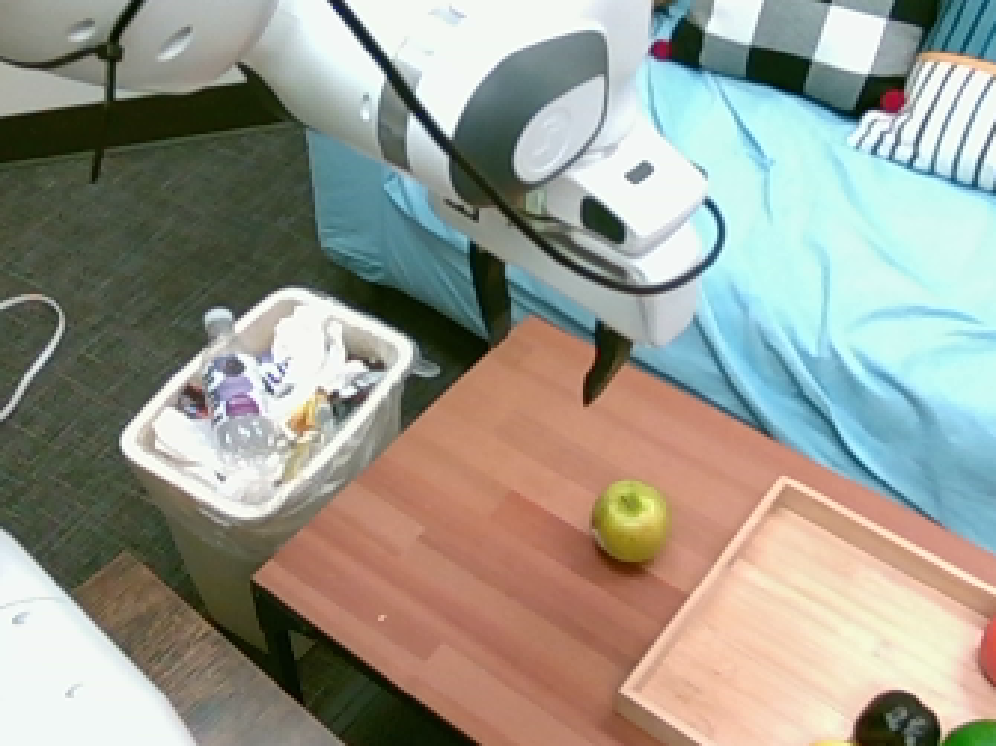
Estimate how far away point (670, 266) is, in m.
0.679
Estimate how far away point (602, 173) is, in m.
0.663
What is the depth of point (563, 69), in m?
0.561
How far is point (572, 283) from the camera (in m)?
0.742
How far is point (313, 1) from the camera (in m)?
0.589
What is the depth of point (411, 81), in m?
0.565
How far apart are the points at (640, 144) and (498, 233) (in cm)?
12.6
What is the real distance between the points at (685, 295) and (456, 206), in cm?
17.4
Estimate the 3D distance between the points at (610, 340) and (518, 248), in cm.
8.5
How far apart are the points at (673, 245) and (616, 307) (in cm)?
6.1
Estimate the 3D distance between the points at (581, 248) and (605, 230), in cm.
5.3
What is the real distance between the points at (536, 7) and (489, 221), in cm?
22.1
